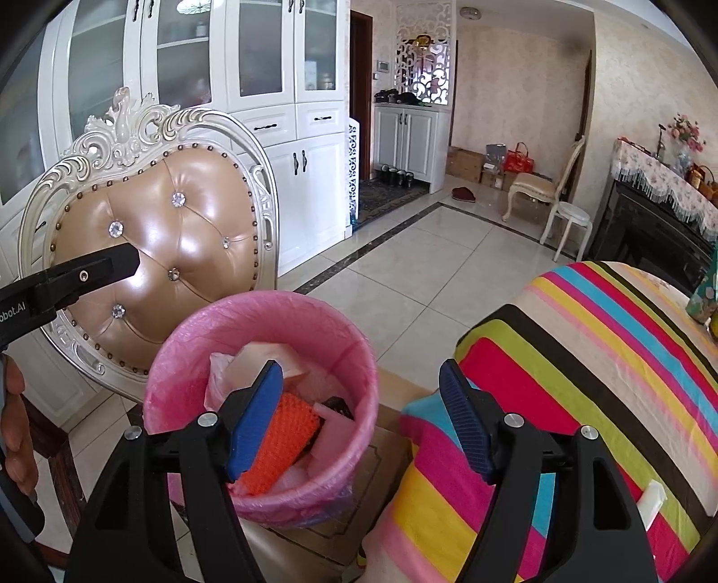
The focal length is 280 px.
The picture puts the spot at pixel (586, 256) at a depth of 6.0 ft.
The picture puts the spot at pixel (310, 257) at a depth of 5.9 ft.
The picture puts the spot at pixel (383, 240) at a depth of 6.7 ft.
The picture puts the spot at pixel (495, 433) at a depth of 0.2 ft.
